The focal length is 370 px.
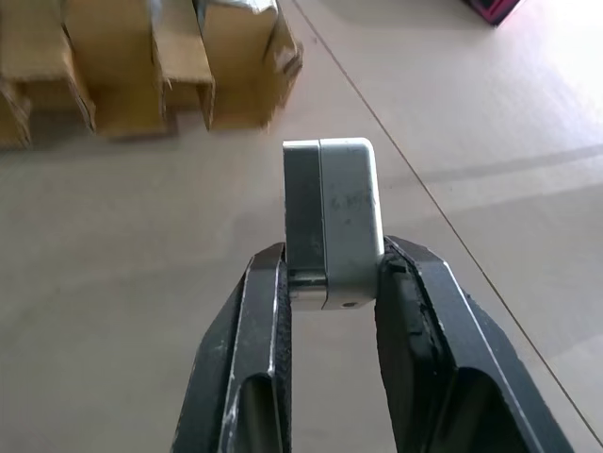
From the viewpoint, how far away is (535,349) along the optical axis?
172 millimetres

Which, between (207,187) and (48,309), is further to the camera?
(207,187)

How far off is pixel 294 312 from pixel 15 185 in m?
0.115

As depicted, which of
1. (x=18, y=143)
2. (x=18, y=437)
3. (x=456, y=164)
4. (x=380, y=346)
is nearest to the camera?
(x=380, y=346)

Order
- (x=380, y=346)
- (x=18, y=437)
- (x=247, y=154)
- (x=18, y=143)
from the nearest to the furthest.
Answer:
1. (x=380, y=346)
2. (x=18, y=437)
3. (x=18, y=143)
4. (x=247, y=154)

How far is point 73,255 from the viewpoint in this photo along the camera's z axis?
0.134 meters

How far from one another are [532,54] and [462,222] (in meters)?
0.183

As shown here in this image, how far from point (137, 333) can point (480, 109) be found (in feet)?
0.769

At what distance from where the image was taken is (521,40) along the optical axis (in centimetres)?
28.7

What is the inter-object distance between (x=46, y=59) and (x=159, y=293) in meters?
0.089

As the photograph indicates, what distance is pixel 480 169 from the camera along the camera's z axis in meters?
0.215

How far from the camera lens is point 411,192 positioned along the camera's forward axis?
0.636 feet

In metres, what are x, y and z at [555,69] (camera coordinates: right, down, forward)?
(0.198, -0.120, 0.284)

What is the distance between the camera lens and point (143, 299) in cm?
13.4

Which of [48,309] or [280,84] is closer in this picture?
[48,309]

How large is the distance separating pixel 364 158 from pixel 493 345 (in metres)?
0.051

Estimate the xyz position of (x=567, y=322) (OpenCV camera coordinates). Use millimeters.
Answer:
(134, 48, 183)

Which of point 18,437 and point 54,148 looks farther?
point 54,148

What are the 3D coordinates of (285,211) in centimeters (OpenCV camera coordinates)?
(-0.3, -0.3, 9.0)

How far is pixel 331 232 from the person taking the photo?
8.8cm

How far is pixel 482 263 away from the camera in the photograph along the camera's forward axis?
0.186m

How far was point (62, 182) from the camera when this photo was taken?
0.144 meters

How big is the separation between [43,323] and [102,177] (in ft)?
0.191
